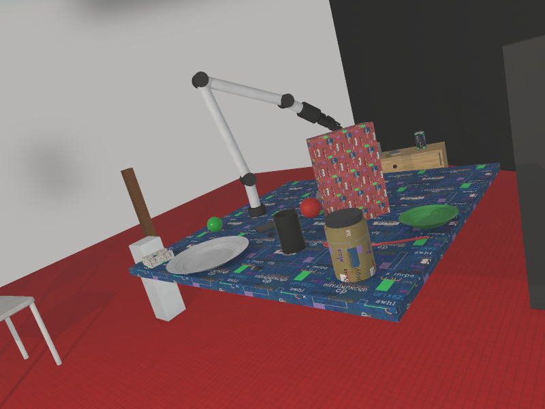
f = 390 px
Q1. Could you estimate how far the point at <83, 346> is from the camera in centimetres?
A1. The camera is 252 centimeters from the point at <83, 346>.

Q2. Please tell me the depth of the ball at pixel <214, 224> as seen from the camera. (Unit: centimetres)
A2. Somewhere near 142 centimeters.

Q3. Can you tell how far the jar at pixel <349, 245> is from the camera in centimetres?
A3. Its depth is about 79 centimeters.

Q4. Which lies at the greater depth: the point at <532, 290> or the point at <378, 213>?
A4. That's the point at <532, 290>.

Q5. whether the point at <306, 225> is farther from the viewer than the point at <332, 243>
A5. yes

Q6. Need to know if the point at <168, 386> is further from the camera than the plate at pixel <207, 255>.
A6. yes

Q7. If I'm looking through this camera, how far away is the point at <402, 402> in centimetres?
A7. It's about 144 centimeters away.

